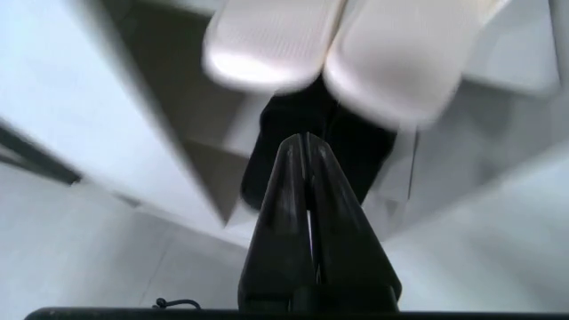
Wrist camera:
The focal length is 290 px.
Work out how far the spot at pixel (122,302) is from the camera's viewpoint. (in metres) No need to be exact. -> Around 0.67 m
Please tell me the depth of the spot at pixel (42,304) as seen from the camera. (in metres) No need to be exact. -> Around 0.67 m
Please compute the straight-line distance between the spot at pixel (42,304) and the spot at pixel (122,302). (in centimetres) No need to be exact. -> Around 19 cm
